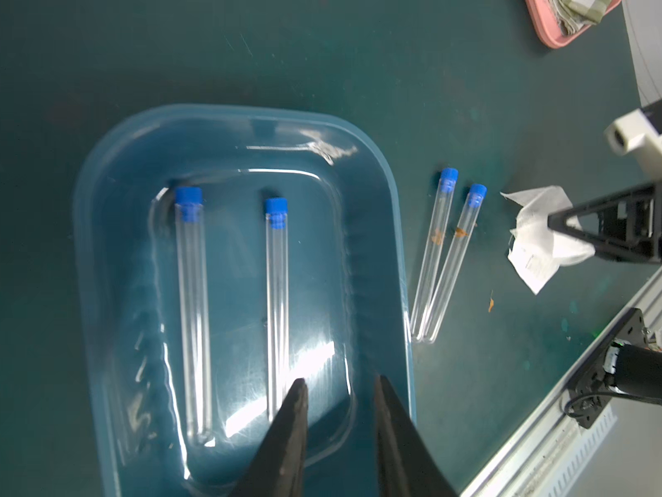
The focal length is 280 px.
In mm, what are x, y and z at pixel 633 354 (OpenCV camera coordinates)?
(409, 134, 365)

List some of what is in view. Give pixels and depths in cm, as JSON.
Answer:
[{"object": "stained tube", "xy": [432, 257], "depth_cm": 26.9}]

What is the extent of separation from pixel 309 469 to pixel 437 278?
0.614 ft

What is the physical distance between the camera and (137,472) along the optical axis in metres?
0.147

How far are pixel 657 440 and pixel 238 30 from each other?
2.632 ft

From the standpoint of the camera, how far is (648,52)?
0.421 m

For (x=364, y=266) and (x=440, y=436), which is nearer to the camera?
(x=364, y=266)

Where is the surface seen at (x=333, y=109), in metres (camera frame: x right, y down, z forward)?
(0.002, -0.108, 0.228)

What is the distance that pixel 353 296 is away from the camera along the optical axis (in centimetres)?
22.9

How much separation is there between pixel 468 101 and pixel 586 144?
0.225 m

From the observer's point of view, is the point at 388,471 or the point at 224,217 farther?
the point at 224,217

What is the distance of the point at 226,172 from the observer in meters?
0.195

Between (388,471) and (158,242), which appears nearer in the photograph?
(388,471)

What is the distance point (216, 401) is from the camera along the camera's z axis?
19.9cm

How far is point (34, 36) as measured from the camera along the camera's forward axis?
0.525ft

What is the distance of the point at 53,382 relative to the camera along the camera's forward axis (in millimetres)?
169

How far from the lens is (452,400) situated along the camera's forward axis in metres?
0.286

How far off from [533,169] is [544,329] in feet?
0.611
